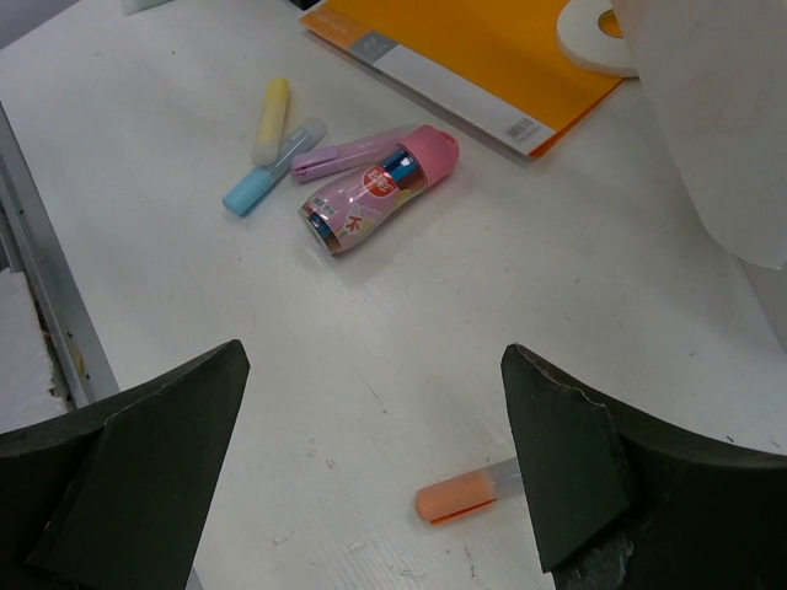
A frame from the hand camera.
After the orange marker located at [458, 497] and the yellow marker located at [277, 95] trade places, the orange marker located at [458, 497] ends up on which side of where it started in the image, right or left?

Left

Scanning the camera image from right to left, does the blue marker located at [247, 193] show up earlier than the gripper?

No

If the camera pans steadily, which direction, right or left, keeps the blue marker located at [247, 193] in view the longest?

Left

